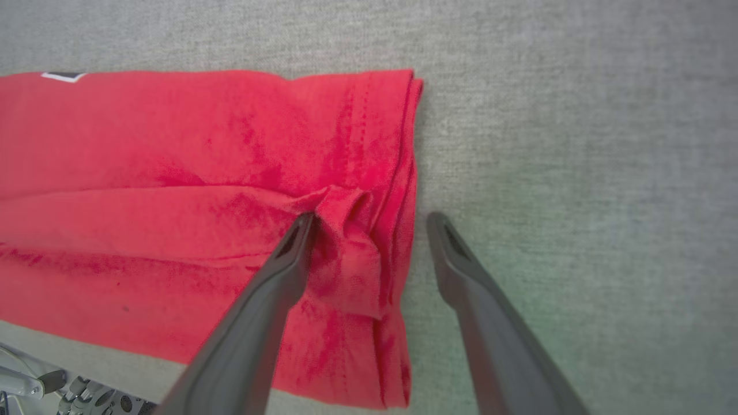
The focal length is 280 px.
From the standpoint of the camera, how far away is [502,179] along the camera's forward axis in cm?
9.2

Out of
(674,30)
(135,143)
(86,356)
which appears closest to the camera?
(674,30)

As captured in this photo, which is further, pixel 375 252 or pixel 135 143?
pixel 135 143

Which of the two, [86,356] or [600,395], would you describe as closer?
[600,395]

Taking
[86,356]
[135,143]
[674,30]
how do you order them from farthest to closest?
[86,356] > [135,143] > [674,30]

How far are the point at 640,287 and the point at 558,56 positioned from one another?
0.08 m

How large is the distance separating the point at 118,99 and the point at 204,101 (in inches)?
1.81

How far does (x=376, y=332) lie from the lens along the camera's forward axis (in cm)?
10.3

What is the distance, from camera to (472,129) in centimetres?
9.3

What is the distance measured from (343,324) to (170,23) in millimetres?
146

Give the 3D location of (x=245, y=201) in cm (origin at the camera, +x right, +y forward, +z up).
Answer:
(-4.5, 10.5, 0.1)

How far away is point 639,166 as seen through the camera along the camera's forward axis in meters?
0.08

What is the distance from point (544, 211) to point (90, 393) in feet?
1.84

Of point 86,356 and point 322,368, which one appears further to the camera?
point 86,356

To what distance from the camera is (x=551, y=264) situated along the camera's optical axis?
0.299ft

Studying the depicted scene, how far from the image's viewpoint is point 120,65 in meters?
0.13

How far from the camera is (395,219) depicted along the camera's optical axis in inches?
3.70

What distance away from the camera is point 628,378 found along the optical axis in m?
0.09

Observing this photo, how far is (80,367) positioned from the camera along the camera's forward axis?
16.4 centimetres

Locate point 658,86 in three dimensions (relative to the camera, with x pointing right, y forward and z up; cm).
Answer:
(8.8, 8.1, 3.6)

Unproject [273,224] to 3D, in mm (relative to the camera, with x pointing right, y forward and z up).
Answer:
(-35, 105, -7)

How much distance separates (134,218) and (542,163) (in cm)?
15.5
